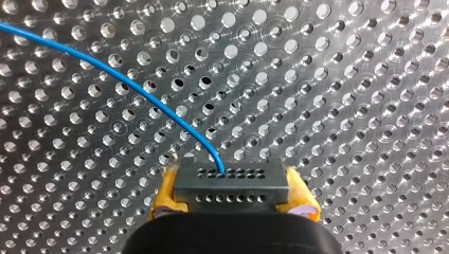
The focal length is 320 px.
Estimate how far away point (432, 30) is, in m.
0.20
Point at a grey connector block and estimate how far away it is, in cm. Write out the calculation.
Position in the image: (250, 188)
Endpoints: (175, 184), (287, 184)
Span in pixels = 287 - 175 = 112 px
Physical span ≈ 4.1 cm
Depth = focal length * physical span / span in pixels = 320 * 4.1 / 112 = 11.7 cm
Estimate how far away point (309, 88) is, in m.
0.23
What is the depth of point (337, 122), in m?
0.24
